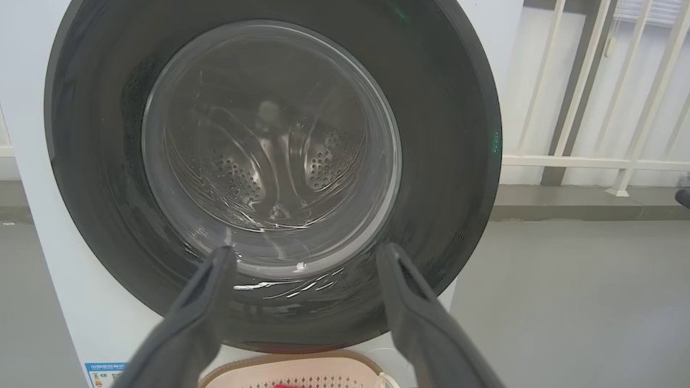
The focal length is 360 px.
(1) need distance the point at x=376, y=209 to the white railing at pixel x=579, y=84
Measure in cm. A rough figure will do.
Solution: 142 cm
(2) need distance the point at x=455, y=64 to the point at x=628, y=190
Measure in cm. A rough figure will do.
Solution: 180 cm
(3) need distance the point at x=566, y=17 to the point at x=301, y=306
Measure in cm. A rough figure will do.
Solution: 152 cm
(4) need distance the point at x=543, y=114 to the point at x=450, y=109
Measure in cm. A rough figure will do.
Solution: 140 cm
(5) Depth reading at the white railing at pixel x=579, y=84? Measure in cm. A rough figure will do.
Solution: 147 cm
(6) Of the point at x=543, y=114 and the point at x=450, y=109, which is a longer way from the camera?
Solution: the point at x=543, y=114
(7) The point at x=376, y=209 closer than the point at x=455, y=64? True or false?
Solution: false
(8) Given the point at x=301, y=306 and the point at x=566, y=17, return the one farther from the camera.
Solution: the point at x=566, y=17
